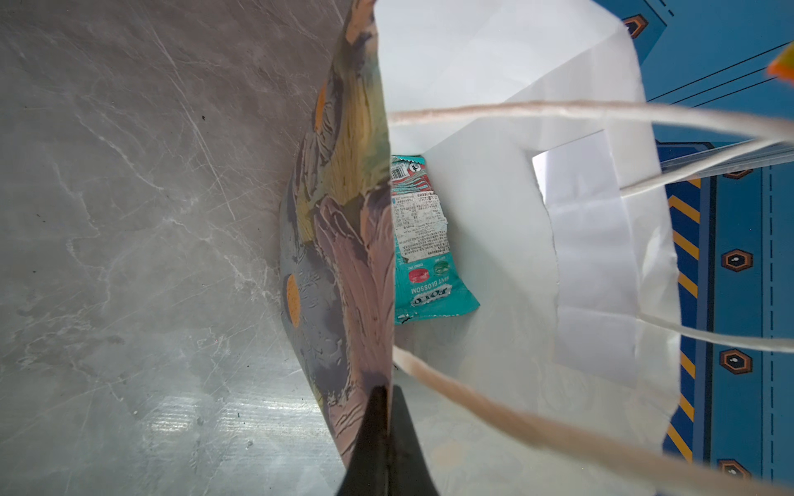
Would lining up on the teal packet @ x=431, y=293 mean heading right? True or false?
True

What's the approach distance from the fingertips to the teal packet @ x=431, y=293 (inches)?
The teal packet @ x=431, y=293: 5.4 in.

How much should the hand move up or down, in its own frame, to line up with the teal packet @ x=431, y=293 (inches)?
Move 2.3 in down.

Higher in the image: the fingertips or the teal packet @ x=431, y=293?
In the image, the teal packet @ x=431, y=293 appears higher than the fingertips.

